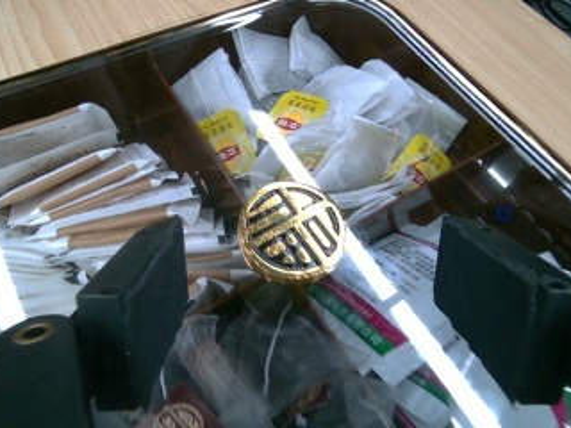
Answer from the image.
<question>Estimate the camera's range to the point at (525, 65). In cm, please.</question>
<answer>Approx. 29.5 centimetres.</answer>
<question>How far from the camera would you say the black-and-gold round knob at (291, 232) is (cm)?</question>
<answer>Approx. 11.6 centimetres.</answer>
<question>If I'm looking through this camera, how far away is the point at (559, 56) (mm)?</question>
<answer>Approx. 303 millimetres.</answer>
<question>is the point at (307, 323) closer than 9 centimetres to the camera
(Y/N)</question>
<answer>N.</answer>
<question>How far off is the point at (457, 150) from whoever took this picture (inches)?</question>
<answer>Approx. 8.1 inches.</answer>
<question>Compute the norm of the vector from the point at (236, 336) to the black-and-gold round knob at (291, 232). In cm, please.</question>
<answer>Approx. 4.4 centimetres.</answer>
